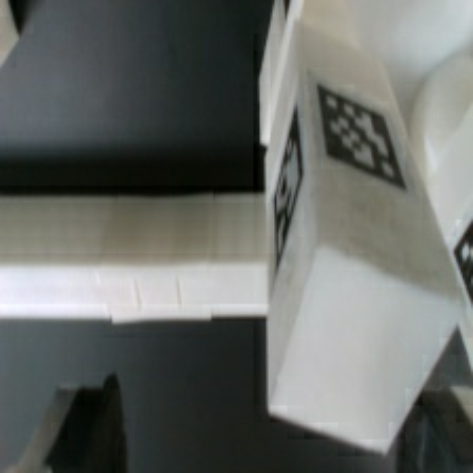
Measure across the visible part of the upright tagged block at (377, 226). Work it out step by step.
True size ≈ 4.1 cm
Edge pixels: (267, 226), (438, 226)
Size in pixels = 438 - 267 = 171 px
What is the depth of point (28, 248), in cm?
16.1
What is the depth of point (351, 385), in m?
0.07
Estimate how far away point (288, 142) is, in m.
0.09
